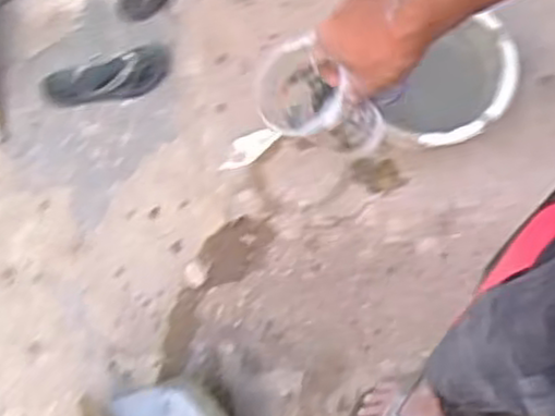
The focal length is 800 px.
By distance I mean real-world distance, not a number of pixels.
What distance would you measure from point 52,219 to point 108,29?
38.0 cm

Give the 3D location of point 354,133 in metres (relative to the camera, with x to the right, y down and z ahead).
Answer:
(0.076, -0.073, 0.786)

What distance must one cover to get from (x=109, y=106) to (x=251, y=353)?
0.53 meters

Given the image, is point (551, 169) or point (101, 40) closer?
point (551, 169)

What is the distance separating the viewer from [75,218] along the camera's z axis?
1.42 meters

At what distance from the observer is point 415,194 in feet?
4.39

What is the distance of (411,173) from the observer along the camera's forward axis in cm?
134.5

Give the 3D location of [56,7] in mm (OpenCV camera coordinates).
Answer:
(-435, -395, 1572)

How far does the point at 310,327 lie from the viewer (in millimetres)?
1297

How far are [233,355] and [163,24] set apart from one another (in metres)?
0.63

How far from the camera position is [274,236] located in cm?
135.2

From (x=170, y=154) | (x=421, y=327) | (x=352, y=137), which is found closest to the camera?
(x=352, y=137)

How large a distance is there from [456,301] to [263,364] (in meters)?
0.33

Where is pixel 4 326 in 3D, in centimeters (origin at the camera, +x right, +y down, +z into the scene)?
(-46.2, 20.1, 133.9)

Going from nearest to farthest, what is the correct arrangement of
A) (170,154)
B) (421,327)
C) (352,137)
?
1. (352,137)
2. (421,327)
3. (170,154)

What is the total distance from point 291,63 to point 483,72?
2.076ft

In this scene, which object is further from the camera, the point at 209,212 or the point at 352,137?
the point at 209,212

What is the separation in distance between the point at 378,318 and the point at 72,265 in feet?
1.74

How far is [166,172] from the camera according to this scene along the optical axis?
1.44 meters

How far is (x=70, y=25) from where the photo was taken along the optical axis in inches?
62.00

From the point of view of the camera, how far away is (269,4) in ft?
4.76

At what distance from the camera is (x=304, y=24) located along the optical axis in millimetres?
1444

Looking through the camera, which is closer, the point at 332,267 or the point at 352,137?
the point at 352,137
